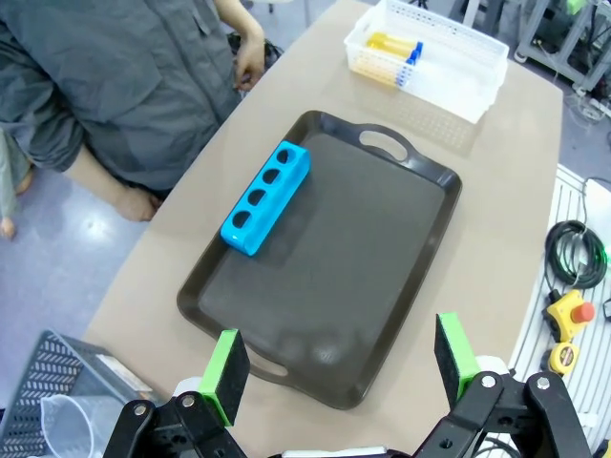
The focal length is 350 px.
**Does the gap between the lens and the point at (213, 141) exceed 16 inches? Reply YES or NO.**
YES

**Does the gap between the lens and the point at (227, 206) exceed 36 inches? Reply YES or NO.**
NO

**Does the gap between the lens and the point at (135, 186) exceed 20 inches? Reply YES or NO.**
YES

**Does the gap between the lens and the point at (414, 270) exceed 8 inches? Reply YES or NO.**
YES

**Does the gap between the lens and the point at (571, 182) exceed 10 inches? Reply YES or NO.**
YES

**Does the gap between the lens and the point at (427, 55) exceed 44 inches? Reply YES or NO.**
NO

